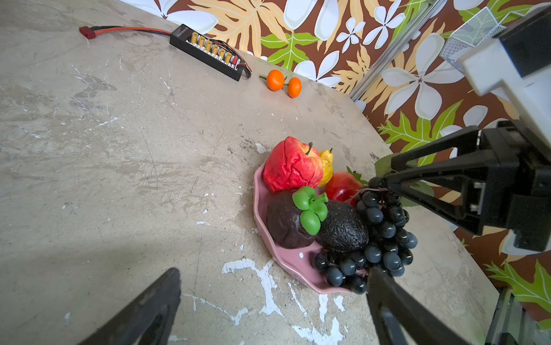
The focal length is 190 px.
From the wrist camera, does the fruit bowl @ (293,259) show up left or right of the gripper? Answer: The fruit bowl? right.
Is the red apple @ (293,169) less than 100mm from where the fingers end? Reply YES or NO. Answer: NO.
From the fingertips, how far forward (along the gripper axis) is the fruit bowl? Answer: Roughly 93mm.
How far does the hand need to go straight ahead to be even with the bumpy dark avocado @ (343,231)? Answer: 106mm in the pointing direction.
